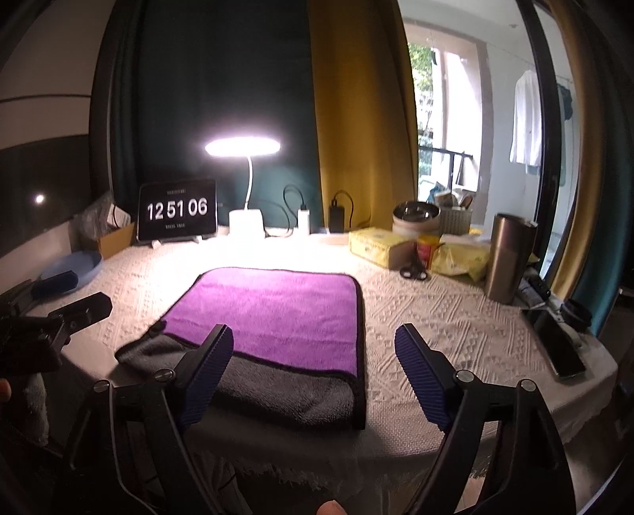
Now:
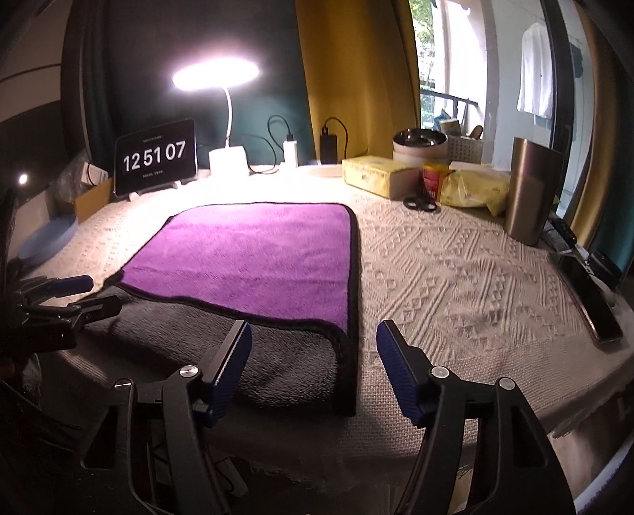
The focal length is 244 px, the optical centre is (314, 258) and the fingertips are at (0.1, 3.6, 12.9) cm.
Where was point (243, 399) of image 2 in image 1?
[290, 421]
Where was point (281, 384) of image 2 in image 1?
[317, 411]
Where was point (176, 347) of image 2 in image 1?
[239, 389]
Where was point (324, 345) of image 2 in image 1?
[344, 385]
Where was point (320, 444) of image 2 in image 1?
[341, 450]
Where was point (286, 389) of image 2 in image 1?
[321, 413]
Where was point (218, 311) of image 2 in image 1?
[263, 362]
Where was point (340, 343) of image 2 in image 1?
[355, 384]
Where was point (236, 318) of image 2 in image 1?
[278, 367]
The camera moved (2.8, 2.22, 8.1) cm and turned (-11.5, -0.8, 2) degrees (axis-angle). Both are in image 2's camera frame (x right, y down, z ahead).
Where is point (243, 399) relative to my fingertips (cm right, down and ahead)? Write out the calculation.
In image 1: (290, 421)
Lens distortion: too large to triangulate
Estimated depth ≈ 12.3 cm
Right of the camera ≈ -4.2 cm
Down from the camera ≈ 8.3 cm
From the fingertips = (right, down, depth) - fingertips = (-4.2, 8.3, 12.3) - (0.1, 3.6, 12.9) = (-4.3, 4.7, -0.6) cm
Is that point where the fingertips would close? no
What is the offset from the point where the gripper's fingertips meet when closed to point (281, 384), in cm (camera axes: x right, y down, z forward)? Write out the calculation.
In image 1: (317, 411)
Lens distortion: too large to triangulate
Estimated depth ≈ 12.4 cm
Right of the camera ≈ -1.9 cm
Down from the camera ≈ 7.1 cm
From the fingertips = (right, down, depth) - fingertips = (-1.9, 7.1, 12.4) - (0.1, 3.6, 12.9) = (-2.0, 3.5, -0.5) cm
Is that point where the fingertips would close? no
